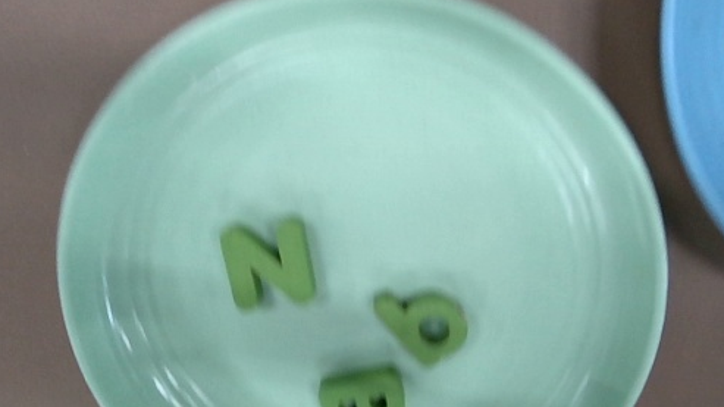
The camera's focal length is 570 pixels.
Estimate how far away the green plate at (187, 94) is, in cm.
18.2
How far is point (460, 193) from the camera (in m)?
0.195
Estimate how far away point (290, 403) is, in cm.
22.3
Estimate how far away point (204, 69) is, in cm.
17.9
